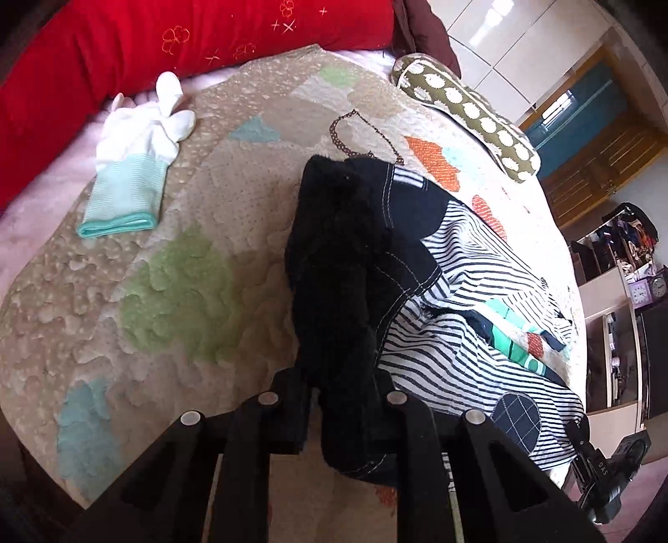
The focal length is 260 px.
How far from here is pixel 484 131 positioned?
426 millimetres

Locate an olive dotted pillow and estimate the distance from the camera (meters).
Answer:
[467, 112], 0.412 meters

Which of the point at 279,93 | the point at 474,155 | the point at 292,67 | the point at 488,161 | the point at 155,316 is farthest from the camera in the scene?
the point at 488,161

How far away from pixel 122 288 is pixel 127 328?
0.027m

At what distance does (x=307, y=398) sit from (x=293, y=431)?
0.018m

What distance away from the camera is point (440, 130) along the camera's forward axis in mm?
380

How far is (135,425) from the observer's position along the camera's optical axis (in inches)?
3.84

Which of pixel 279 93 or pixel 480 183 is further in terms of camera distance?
pixel 480 183

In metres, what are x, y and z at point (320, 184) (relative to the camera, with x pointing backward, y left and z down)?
(-0.162, 0.008, -0.064)

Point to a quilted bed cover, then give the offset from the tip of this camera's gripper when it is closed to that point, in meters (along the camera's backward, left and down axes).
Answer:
(167, 258), offset (-0.016, 0.110, -0.050)

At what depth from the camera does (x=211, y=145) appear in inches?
7.34

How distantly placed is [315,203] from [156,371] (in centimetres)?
14.3

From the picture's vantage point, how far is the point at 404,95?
16.26 inches

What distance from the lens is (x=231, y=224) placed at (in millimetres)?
172

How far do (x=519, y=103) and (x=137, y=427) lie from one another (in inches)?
94.00

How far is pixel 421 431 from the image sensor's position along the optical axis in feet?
0.197

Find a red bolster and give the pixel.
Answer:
(146, 45)

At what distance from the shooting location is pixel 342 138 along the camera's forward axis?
0.265 m

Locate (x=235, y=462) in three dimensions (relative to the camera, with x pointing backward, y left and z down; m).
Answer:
(-0.049, 0.024, 0.046)

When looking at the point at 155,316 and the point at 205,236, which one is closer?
the point at 155,316
